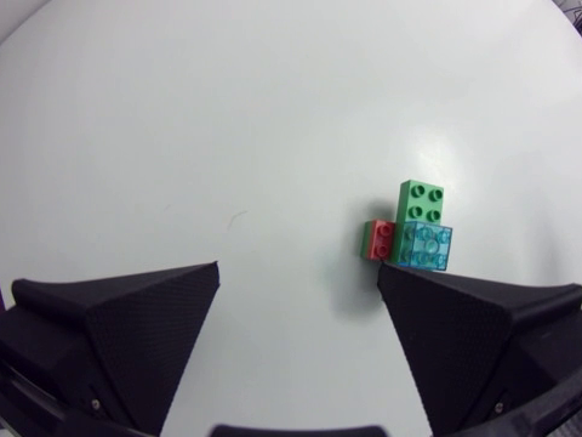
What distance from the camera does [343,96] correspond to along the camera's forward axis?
0.803ft

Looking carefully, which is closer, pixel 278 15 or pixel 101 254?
pixel 101 254

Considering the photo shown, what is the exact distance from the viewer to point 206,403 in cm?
21.9

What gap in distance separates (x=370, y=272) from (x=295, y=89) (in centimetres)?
18.4

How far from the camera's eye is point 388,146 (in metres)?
0.242

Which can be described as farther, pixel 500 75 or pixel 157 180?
pixel 500 75

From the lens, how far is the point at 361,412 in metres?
0.221

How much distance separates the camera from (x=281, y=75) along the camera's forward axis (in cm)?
24.5

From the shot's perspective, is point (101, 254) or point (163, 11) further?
point (163, 11)

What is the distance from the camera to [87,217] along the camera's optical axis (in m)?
0.230

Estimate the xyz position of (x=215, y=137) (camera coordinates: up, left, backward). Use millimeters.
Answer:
(73, 70, -239)

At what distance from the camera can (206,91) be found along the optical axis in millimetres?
242

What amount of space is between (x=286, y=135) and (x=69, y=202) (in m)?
0.247

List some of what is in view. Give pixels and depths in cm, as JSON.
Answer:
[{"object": "red brick", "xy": [378, 238], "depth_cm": 21.1}, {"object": "green brick", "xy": [423, 199], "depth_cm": 18.6}]

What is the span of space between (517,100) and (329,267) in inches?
13.43

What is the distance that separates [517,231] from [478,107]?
0.502 ft

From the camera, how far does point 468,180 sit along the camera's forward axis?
0.242 metres

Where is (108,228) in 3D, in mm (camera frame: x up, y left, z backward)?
(-14, 180, -230)
